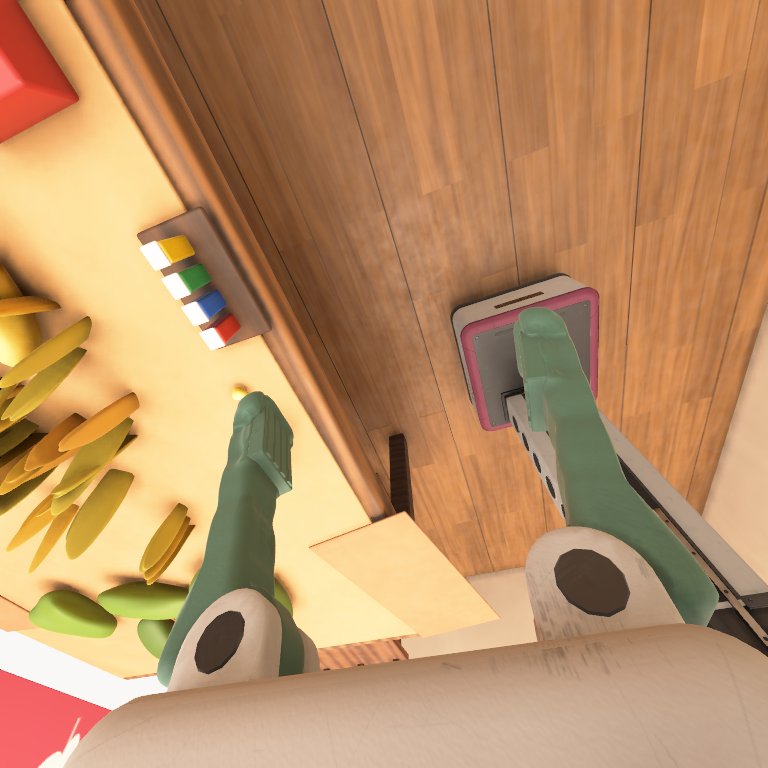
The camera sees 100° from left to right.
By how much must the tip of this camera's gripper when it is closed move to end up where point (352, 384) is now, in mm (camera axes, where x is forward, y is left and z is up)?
(1158, 131, -4)

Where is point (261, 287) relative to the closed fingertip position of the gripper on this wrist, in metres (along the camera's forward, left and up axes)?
(0.238, 0.147, 0.112)

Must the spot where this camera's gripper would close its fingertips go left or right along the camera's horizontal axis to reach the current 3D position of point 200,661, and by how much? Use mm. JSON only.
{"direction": "left", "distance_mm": 36}

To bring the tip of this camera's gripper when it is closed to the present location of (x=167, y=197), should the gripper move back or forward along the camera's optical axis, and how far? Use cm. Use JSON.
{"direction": "forward", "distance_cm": 17.9}

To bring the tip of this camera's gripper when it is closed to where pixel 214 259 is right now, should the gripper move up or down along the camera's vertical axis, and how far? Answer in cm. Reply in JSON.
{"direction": "up", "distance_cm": 13.0}

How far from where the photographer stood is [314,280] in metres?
1.072

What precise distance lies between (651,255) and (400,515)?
115.9 centimetres

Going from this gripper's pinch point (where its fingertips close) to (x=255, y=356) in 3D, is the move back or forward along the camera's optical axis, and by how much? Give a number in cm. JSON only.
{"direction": "forward", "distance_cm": 27.3}

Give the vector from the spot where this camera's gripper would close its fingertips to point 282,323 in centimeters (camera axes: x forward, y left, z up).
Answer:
(26.3, 13.0, 7.4)

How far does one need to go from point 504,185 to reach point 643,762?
3.738 ft

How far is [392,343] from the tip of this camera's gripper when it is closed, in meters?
1.073

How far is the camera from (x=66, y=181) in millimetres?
307

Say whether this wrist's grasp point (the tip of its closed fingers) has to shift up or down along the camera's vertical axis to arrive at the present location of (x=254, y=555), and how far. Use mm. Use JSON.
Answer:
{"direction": "down", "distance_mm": 45}

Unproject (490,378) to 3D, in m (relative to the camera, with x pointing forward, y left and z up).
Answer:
(0.999, -0.334, 0.017)

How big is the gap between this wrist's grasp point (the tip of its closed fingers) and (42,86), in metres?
0.363

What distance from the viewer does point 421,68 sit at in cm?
79.6

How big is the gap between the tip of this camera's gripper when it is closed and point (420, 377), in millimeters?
1152

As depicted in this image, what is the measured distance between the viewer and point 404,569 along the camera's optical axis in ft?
2.221

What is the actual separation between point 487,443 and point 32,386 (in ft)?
4.722

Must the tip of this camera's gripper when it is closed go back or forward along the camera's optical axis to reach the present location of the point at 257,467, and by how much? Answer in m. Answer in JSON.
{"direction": "back", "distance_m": 0.030}
